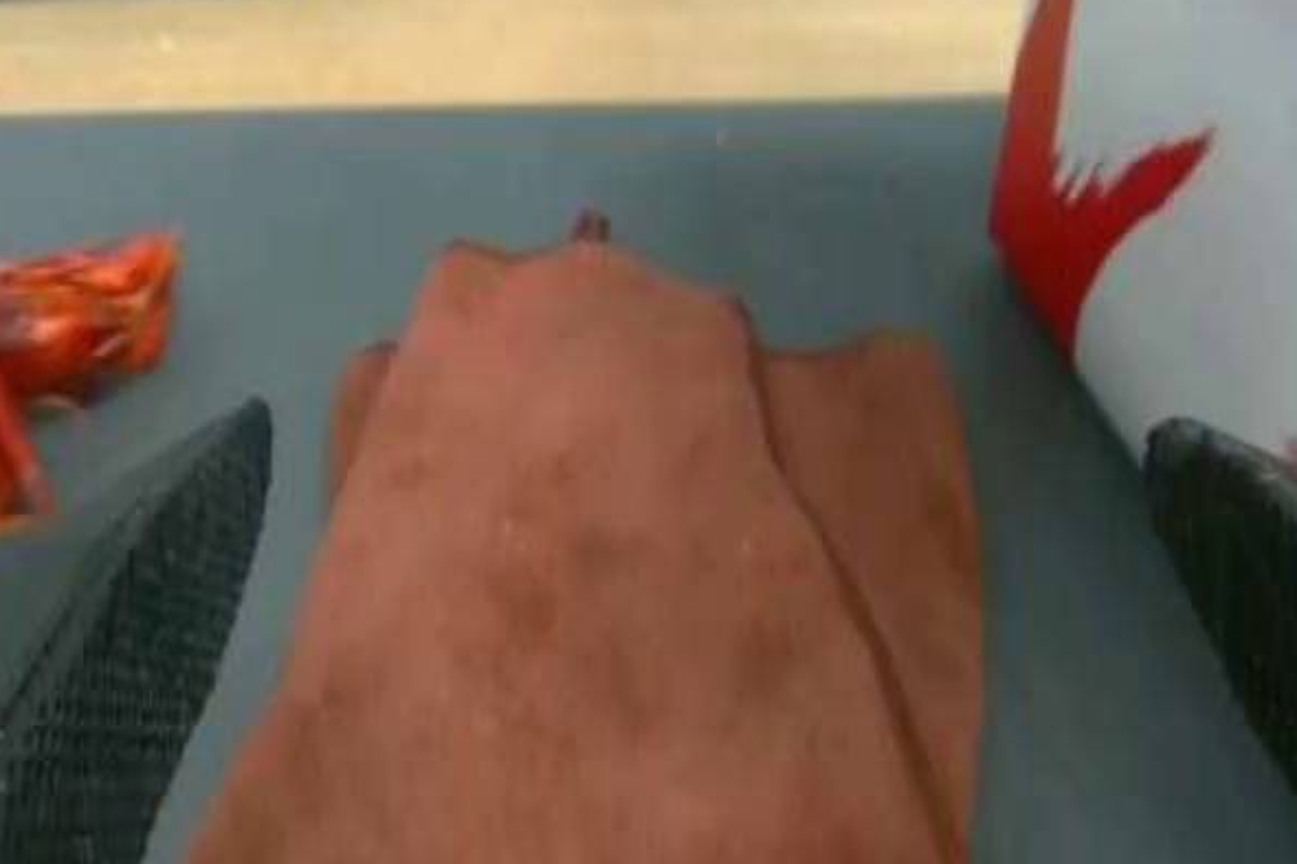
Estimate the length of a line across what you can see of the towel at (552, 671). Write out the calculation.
Real size ≈ 14.3 cm
Opposite edges: (283, 670), (982, 674)
Apparent size = √((982 - 283)² + (674 - 670)²) = 699 px
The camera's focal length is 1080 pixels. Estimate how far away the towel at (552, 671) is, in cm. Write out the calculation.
Depth = focal length × real size / apparent size = 1080 × 14.3 / 699 = 22.1 cm
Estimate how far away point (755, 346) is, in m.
0.317
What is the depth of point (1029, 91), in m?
0.311
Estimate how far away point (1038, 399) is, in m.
0.309
